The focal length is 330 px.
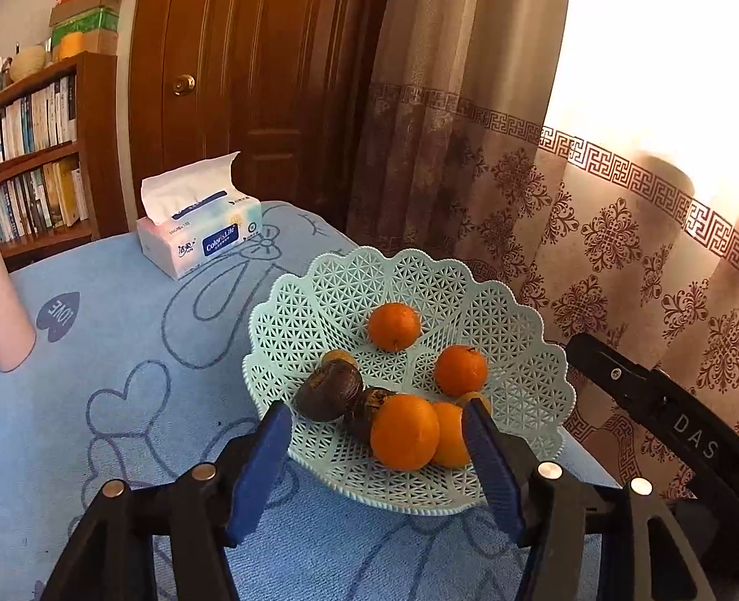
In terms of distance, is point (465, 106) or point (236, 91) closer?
point (465, 106)

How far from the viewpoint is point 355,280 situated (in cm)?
28.0

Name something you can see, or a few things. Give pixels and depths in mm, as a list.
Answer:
- mint lattice basket (521, 308): 251 mm
- orange (404, 432): 157 mm
- tissue box (201, 238): 309 mm
- dark fruit (329, 390): 179 mm

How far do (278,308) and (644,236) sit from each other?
587mm

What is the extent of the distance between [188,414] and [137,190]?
109.7cm

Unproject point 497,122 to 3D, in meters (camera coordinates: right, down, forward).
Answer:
(0.291, -0.414, 0.652)

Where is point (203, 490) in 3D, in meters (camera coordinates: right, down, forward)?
(-0.040, 0.044, 0.062)

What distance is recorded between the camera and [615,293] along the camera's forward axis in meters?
0.503

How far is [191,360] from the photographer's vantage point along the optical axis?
0.226 metres

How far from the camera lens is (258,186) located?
3.529ft

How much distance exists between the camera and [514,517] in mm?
60

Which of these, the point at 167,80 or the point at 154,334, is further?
the point at 167,80

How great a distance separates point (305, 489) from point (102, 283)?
30.5 cm

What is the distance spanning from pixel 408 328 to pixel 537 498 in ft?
0.613

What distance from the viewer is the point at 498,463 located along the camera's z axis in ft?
0.252

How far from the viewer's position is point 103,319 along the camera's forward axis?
9.43 inches

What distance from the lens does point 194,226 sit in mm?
300

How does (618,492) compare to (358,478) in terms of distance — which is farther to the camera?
(358,478)
